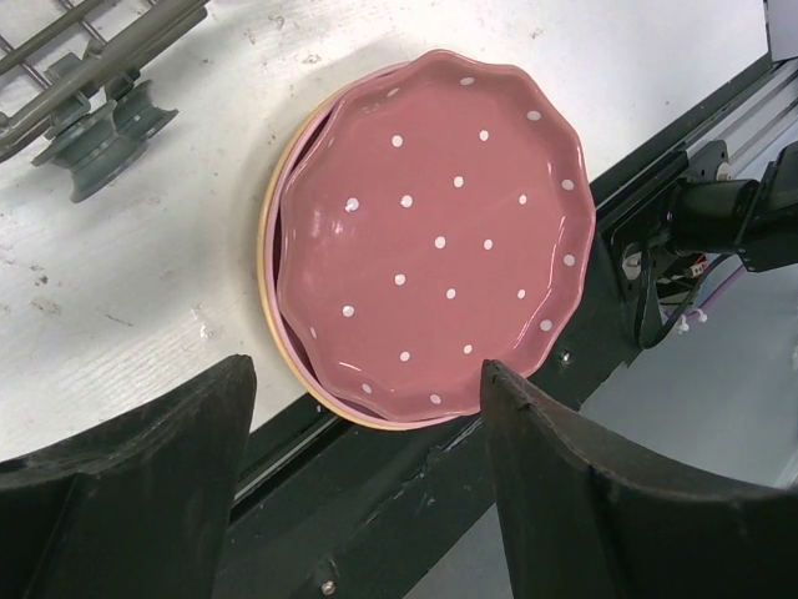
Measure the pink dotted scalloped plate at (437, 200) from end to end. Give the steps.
Physical size ≈ 19.1 cm
Endpoints: (395, 421), (469, 60)
Size in pixels = √((469 − 395)² + (421 − 60)²) = 369 px
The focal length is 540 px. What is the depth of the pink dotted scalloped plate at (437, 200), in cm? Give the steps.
Distance from the camera = focal length × physical size / size in pixels = 540 × 19.1 / 369 = 28.0 cm
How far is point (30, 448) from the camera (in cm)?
23.1
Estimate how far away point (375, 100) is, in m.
0.258
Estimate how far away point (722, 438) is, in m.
0.611
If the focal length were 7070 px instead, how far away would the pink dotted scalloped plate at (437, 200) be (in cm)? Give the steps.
Distance from the camera = focal length × physical size / size in pixels = 7070 × 19.1 / 369 = 366.0 cm
